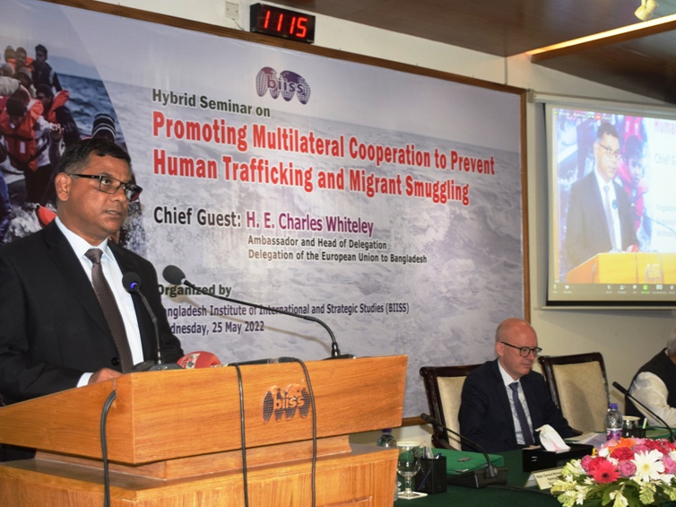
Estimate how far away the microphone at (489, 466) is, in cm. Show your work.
Opposite edges: (426, 414), (479, 487)
Physical span across the line of sight: about 29.6 cm
Span in the image = sqrt((479 - 426)^2 + (487 - 414)^2) = 90 px
Focal length: about 990 px
Depth = focal length * physical span / span in the image = 990 * 29.6 / 90 = 325.6 cm
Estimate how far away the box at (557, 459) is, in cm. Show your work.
Opposite edges: (522, 460), (592, 453)
Physical span across the line of sight: about 23.8 cm
Span in the image = sqrt((592 - 522)^2 + (460 - 453)^2) = 70 px
Depth = focal length * physical span / span in the image = 990 * 23.8 / 70 = 336.6 cm
